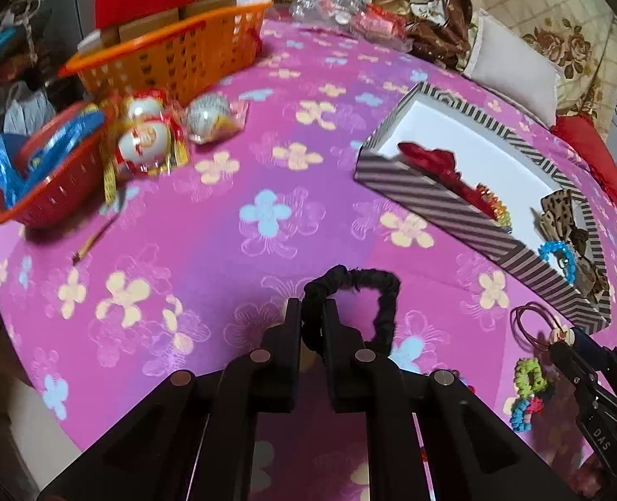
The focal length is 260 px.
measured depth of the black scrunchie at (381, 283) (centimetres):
15.7
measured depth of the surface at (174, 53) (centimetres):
19.3
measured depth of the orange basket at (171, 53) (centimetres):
18.9
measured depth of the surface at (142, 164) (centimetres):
18.6
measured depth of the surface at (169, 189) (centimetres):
19.5
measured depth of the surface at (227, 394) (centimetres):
5.8
